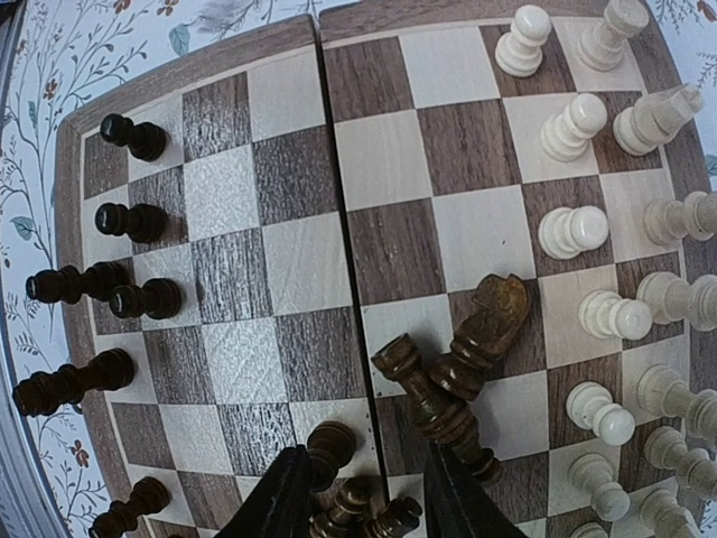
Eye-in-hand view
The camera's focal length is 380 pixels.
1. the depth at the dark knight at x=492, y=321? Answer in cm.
10.2
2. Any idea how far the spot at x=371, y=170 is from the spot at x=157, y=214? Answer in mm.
82
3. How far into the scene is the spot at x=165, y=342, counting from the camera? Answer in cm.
13.3
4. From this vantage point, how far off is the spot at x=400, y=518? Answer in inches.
4.2
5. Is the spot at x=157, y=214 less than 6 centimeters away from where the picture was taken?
no
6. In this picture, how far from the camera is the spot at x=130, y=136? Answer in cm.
11.5
